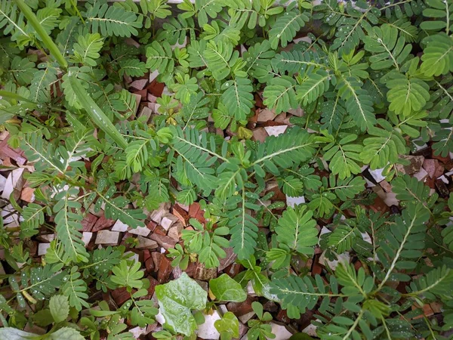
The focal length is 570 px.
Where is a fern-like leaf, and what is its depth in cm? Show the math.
Position in the image: (69, 225)
Edge pixels: (63, 190), (75, 261)
Size in the image = √((75 - 63)² + (261 - 190)²) = 72 px
True size ≈ 6.0 cm
Depth = focal length × true size / size in the image = 570 × 6.0 / 72 = 47.5 cm
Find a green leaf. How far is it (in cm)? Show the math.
Position in the image: (96, 112)
Edge pixels: (69, 75), (124, 147)
Size in the image = √((124 - 69)² + (147 - 75)²) = 91 px
True size ≈ 7.1 cm
Depth = focal length × true size / size in the image = 570 × 7.1 / 91 = 44.5 cm
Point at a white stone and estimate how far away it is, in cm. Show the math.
Position in the image: (334, 262)
Edge pixels: (319, 262), (349, 258)
Size in the image = √((349 - 319)² + (262 - 258)²) = 30 px
True size ≈ 2.7 cm
Depth = focal length × true size / size in the image = 570 × 2.7 / 30 = 51.3 cm
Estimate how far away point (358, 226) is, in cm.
47.0
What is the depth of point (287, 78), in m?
0.475
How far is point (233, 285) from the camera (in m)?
0.483
